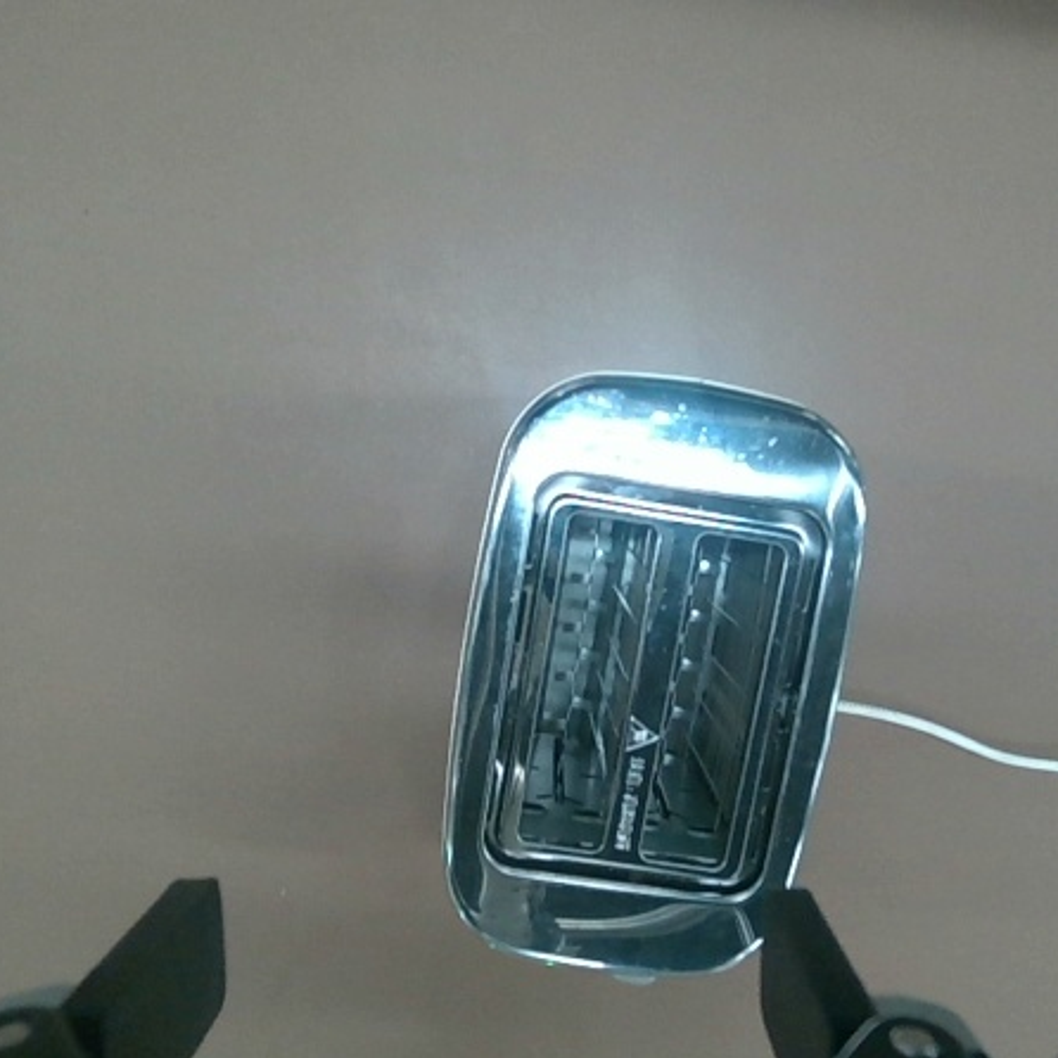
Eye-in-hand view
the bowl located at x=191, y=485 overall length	not visible
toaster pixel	x=653, y=712
